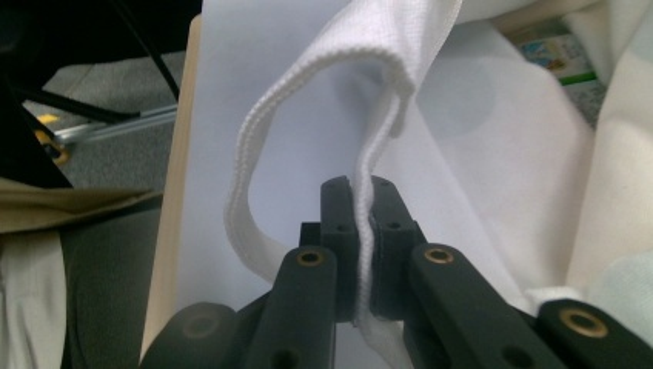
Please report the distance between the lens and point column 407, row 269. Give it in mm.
77 mm

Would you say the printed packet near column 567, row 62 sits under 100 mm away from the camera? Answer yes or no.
no

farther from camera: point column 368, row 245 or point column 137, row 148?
point column 137, row 148

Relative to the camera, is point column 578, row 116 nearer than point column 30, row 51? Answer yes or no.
yes

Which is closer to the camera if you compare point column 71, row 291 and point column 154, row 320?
point column 154, row 320

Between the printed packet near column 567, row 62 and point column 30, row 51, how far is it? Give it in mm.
431 mm

